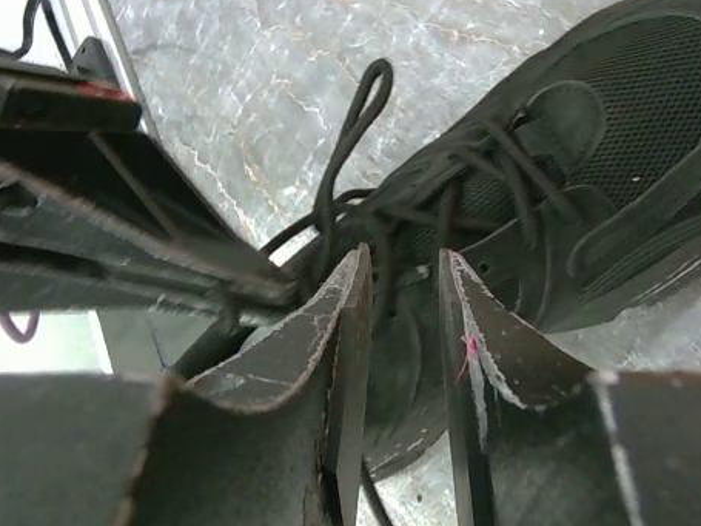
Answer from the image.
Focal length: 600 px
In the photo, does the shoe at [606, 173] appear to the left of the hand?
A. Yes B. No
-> B.
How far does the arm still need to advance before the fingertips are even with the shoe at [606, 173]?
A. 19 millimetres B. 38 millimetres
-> B.
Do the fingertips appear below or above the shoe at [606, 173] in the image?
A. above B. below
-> B.
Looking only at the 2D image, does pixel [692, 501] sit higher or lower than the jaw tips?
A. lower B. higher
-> A.
